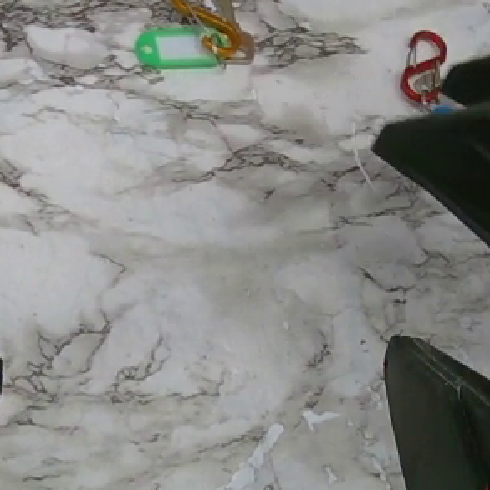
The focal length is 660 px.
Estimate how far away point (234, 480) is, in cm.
28.0
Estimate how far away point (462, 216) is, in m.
0.23
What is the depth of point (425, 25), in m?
0.39
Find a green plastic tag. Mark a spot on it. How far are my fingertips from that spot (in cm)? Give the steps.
Where the fingertips would meet: pixel (193, 353), depth ≈ 14.9 cm
Green plastic tag: pixel (164, 49), depth ≈ 33.6 cm
Forward = object depth - fingertip depth = 33.6 - 14.9 = 18.7 cm
Right of the fingertips ≈ -2.4 cm
Down from the fingertips ≈ -13.2 cm
Total distance = √(forward² + right² + down²) = √(18.7² + (-2.4)² + (-13.2)²) = 23.0 cm
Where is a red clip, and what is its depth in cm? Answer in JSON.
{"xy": [417, 94], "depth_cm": 36.5}
